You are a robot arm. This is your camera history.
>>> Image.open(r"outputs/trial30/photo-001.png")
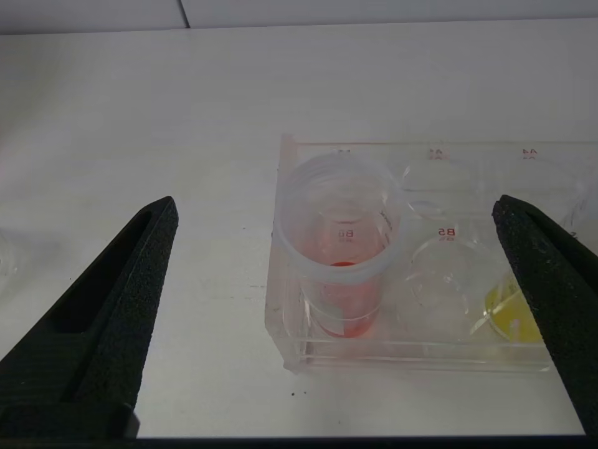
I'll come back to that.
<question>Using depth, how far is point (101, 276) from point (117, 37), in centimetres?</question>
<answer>31.4 cm</answer>
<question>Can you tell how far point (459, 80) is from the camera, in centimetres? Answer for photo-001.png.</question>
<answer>28.2 cm</answer>
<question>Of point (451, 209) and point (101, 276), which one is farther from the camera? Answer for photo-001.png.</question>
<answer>point (451, 209)</answer>
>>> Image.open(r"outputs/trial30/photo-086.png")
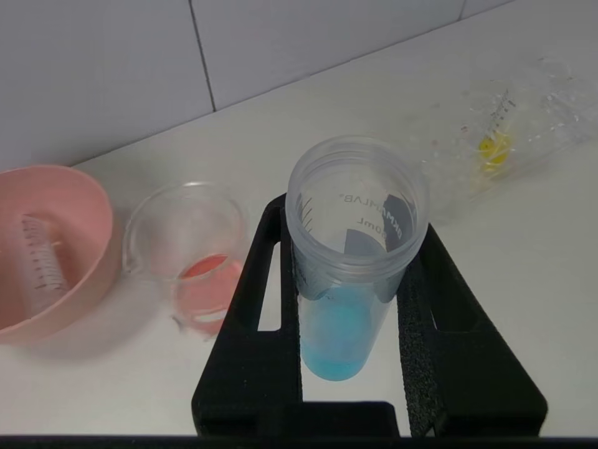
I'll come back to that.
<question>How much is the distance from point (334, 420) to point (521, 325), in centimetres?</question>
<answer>33.8 cm</answer>
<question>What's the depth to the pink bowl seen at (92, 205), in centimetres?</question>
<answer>34.5 cm</answer>
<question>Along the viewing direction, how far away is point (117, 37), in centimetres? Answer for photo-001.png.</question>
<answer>33.2 cm</answer>
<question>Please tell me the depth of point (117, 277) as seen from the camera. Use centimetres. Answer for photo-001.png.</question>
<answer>8.8 cm</answer>
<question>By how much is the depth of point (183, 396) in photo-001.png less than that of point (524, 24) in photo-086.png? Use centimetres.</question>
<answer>38.9 cm</answer>
